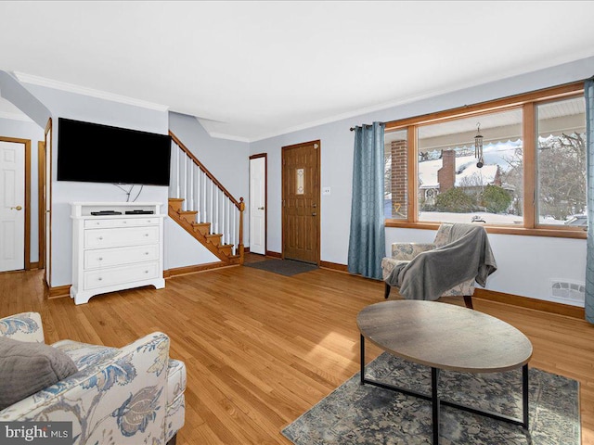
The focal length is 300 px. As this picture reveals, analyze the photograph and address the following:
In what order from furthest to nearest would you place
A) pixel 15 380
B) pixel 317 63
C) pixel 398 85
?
pixel 398 85, pixel 317 63, pixel 15 380

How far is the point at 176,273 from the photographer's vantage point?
462cm

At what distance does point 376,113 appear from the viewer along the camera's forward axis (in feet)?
14.4

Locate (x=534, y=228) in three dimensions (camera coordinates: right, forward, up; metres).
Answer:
(2.50, 3.19, -0.06)

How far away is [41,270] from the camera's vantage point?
16.2ft

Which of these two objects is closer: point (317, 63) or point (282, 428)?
point (282, 428)

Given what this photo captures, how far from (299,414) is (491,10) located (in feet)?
9.81

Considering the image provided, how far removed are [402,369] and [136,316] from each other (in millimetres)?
2494

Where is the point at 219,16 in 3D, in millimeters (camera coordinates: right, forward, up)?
(-583, 2271, 1553)

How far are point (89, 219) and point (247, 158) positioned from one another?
12.3 ft

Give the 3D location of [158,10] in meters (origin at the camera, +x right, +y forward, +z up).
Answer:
(-1.01, 2.19, 1.54)

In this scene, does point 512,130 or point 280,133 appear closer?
point 512,130

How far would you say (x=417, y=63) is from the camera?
3018mm

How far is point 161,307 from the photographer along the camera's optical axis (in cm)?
328

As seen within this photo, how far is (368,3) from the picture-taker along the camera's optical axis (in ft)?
6.97

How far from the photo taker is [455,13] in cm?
224

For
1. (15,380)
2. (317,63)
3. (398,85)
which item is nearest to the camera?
(15,380)

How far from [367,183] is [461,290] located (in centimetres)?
194

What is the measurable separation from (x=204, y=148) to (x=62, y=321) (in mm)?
3966

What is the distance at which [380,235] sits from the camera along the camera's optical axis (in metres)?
4.21

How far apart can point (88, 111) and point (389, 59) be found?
3.56 meters

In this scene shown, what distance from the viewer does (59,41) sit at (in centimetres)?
261

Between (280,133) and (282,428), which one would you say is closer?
(282,428)
